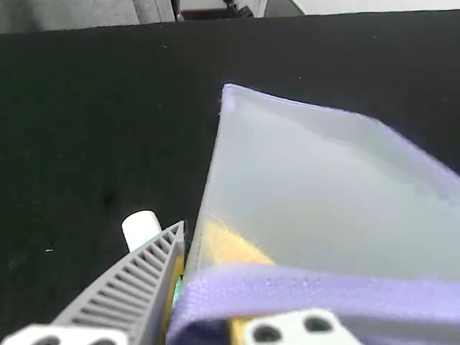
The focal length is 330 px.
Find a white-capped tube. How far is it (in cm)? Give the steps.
Pixel: (141, 226)
Edge pixels: (124, 237), (156, 217)
Size in pixels = sqrt((156 - 124)**2 + (237 - 217)**2) = 38 px
Actual size ~ 2.1 cm
Distance from the camera = focal length * actual size / size in pixels = 330 * 2.1 / 38 = 18.2 cm
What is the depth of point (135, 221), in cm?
18.5
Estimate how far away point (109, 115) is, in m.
0.261
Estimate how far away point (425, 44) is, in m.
0.362
